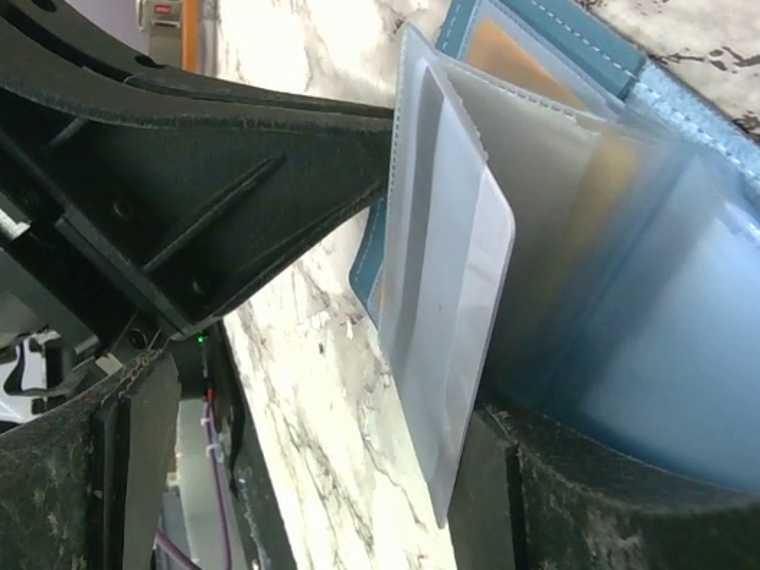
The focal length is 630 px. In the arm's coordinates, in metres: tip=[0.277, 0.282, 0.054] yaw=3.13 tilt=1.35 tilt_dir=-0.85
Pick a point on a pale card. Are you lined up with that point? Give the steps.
Pale card: pixel (465, 309)
Where the gripper would land if lowered vertically: (460, 351)
Error right in the picture ~ 0.050 m
Error up in the picture ~ 0.018 m
Picture right, in the arm's axes = (cos(yaw), sin(yaw)) = (cos(3.13), sin(3.13)) = (-1.000, 0.012)
Picture up, in the arm's axes = (-sin(yaw), cos(yaw)) = (-0.012, -1.000)
Move = error right * picture right + error up * picture up = 0.050 * (-1.000, 0.012) + 0.018 * (-0.012, -1.000) = (-0.050, -0.017) m
New position = tip + move = (0.277, 0.282) + (-0.050, -0.017) = (0.227, 0.265) m
Length of the move = sqrt((-0.050)**2 + (-0.017)**2) = 0.053 m
Lined up (within 0.02 m)? 0.053 >= 0.02, so no
